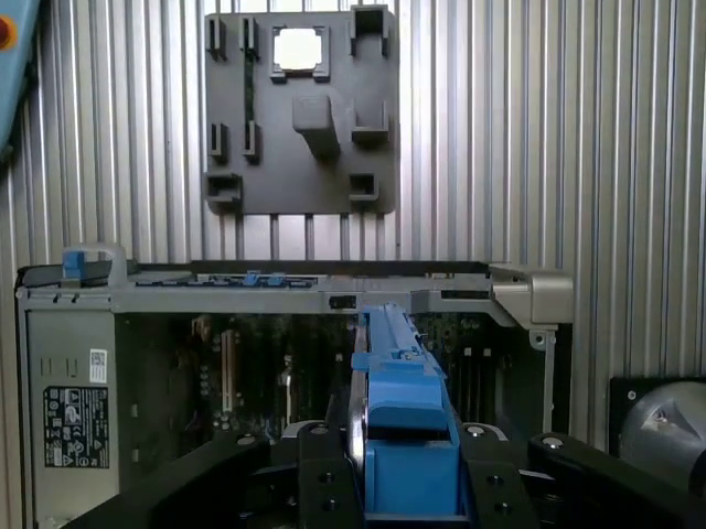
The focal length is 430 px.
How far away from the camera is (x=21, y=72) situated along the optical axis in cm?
44.7

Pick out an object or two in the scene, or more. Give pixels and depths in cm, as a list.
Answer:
- disk (399,376): 11.0 cm

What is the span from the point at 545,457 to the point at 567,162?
45.3 cm

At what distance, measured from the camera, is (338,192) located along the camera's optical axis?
18.72 inches

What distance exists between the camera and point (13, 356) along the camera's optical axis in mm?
492

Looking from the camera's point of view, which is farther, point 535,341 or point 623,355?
point 623,355

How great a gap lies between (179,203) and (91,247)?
0.148 m

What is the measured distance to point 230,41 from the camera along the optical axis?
18.27 inches

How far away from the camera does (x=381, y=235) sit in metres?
0.482

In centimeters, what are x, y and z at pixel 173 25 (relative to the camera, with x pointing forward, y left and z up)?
(47.4, 20.1, 26.8)

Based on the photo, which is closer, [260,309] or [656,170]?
[260,309]

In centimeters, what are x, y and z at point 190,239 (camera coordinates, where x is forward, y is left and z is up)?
(48.5, 18.5, 3.1)

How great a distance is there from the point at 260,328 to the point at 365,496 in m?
0.393

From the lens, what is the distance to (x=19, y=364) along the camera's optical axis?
1.069 ft

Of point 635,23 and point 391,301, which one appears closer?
point 391,301

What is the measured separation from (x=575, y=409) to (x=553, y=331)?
0.792 ft

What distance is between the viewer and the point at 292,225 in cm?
48.3

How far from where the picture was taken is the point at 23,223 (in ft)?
1.593
